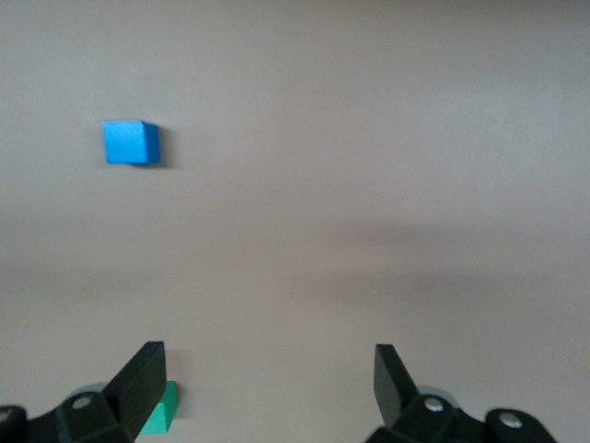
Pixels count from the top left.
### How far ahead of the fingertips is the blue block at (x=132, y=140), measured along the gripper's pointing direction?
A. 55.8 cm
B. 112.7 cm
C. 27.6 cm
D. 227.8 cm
C

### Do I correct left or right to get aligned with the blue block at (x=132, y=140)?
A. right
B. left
B

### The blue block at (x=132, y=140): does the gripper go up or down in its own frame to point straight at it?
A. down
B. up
B

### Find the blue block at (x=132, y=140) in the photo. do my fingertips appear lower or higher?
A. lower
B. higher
A

